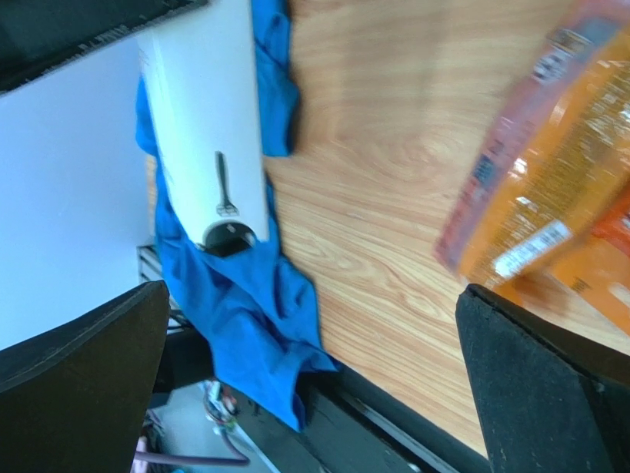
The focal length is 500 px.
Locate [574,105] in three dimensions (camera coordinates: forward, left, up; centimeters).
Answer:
(19.2, -10.0, 5.1)

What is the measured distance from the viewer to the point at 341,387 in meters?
0.410

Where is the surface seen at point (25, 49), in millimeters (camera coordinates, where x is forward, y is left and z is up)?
(145, 86, 55)

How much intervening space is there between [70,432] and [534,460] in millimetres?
89

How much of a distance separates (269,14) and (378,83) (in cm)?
12.8

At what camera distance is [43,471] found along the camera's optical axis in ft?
0.271

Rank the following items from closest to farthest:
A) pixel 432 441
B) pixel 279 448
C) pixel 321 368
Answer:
pixel 432 441 < pixel 321 368 < pixel 279 448

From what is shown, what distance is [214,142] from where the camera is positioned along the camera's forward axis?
17.8 centimetres

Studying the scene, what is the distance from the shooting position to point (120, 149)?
2.445 ft

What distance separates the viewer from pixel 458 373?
0.949ft

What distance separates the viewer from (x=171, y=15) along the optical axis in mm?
154

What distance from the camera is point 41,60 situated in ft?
0.483

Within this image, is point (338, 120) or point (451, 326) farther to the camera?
point (338, 120)

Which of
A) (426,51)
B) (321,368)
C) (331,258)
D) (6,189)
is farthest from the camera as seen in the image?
(6,189)

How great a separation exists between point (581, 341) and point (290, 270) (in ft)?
1.077

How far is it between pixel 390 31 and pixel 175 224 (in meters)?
0.317

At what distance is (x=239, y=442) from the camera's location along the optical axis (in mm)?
565

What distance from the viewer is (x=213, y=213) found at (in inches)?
7.44

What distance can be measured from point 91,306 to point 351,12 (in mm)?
659

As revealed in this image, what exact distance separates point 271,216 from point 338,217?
89 millimetres

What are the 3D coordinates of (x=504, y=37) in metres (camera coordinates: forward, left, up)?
(0.238, -0.091, 0.096)

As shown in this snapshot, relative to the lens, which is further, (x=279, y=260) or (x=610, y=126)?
(x=279, y=260)

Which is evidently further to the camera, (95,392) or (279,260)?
(279,260)
